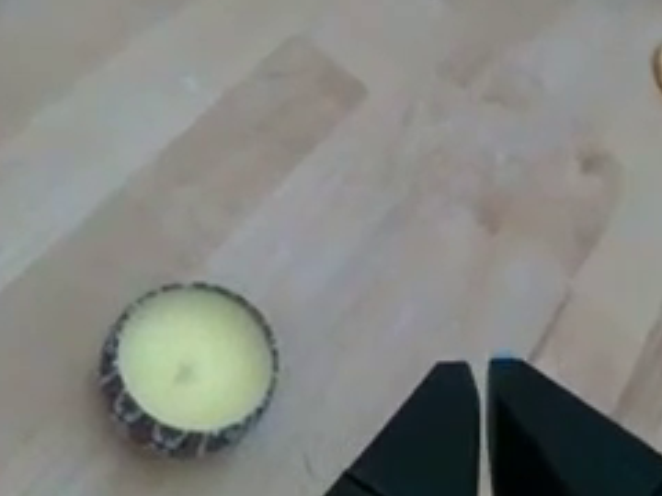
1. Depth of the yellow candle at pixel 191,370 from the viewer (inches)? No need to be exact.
13
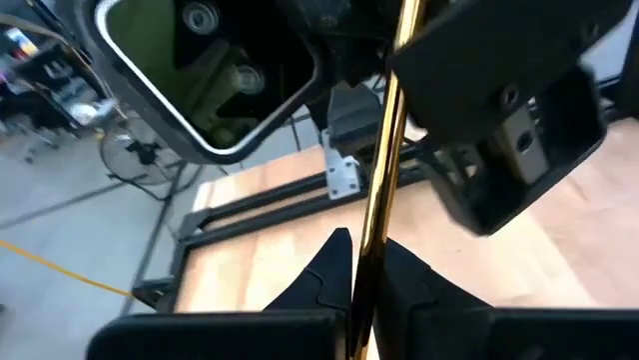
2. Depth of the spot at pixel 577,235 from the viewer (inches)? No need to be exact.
14
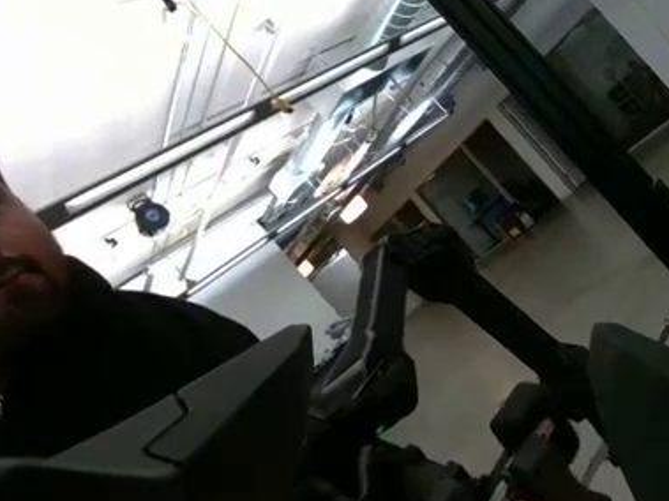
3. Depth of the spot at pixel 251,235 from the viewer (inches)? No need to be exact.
216
